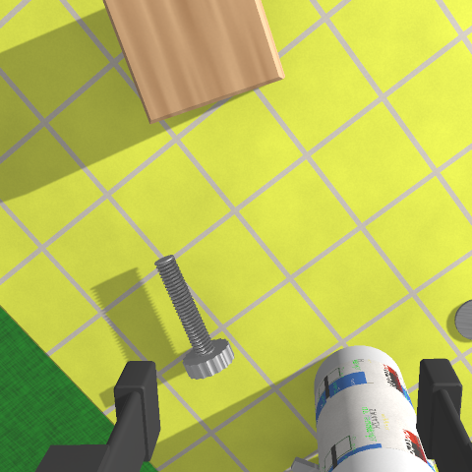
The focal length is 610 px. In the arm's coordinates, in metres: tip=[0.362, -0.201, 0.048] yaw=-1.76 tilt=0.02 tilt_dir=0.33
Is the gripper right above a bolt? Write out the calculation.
Bolt: at (204, 349)
Spot straight below the gripper: (289, 268)
Error right in the image ≈ -0.040 m
Error up in the image ≈ -0.034 m
Image right, in the arm's axes = (cos(yaw), sin(yaw)) = (cos(-1.76), sin(-1.76)) = (-0.188, -0.982)
Image up, in the arm's axes = (-sin(yaw), cos(yaw)) = (0.982, -0.188)
Move = error right × image right + error up × image up = -0.040 × (-0.188, -0.982) + (-0.034) × (0.982, -0.188) = (-0.026, 0.046) m
Goal = tip + move = (0.362, -0.201) + (-0.026, 0.046) = (0.336, -0.155) m
Length of the move = √((-0.026)² + 0.046²) = 0.053 m
Lined up (within 0.02 m)? 0.053 ≥ 0.02, so no
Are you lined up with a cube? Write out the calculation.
Cube: at (194, 51)
Spot straight below the gripper: (289, 268)
Error right in the image ≈ -0.033 m
Error up in the image ≈ 0.100 m
Image right, in the arm's axes = (cos(yaw), sin(yaw)) = (cos(-1.76), sin(-1.76)) = (-0.188, -0.982)
Image up, in the arm's axes = (-sin(yaw), cos(yaw)) = (0.982, -0.188)
Move = error right × image right + error up × image up = -0.033 × (-0.188, -0.982) + 0.100 × (0.982, -0.188) = (0.104, 0.014) m
Goal = tip + move = (0.362, -0.201) + (0.104, 0.014) = (0.466, -0.187) m
Length of the move = √(0.104² + 0.014²) = 0.105 m
Lined up (within 0.02 m)? 0.105 ≥ 0.02, so no
